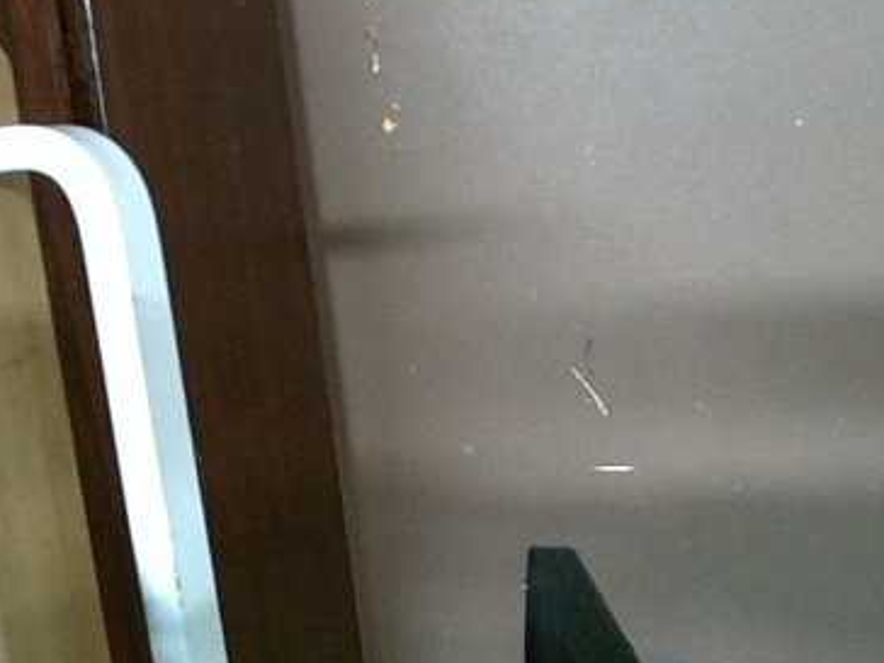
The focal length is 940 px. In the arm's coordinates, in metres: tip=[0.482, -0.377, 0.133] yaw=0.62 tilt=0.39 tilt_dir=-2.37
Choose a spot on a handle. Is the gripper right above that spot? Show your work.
Handle: at (134, 423)
Spot straight below the gripper: (452, 349)
Gap right in the picture ≈ -0.013 m
Gap up in the picture ≈ 0.029 m (as if seen from straight overhead; perspective puts the point's pixel below the landing spot)
Picture right, in the arm's axes = (cos(yaw), sin(yaw)) = (cos(0.62), sin(0.62)) = (0.814, 0.581)
Picture up, in the arm's axes = (-sin(yaw), cos(yaw)) = (-0.581, 0.814)
Move = gap right * picture right + gap up * picture up = -0.013 * (0.814, 0.581) + 0.029 * (-0.581, 0.814) = (-0.027, 0.016) m
New position = tip + move = (0.482, -0.377) + (-0.027, 0.016) = (0.455, -0.361) m
Length of the move = sqrt((-0.027)^2 + 0.016^2) = 0.031 m
Lined up (within 0.02 m)? 0.031 >= 0.02, so no
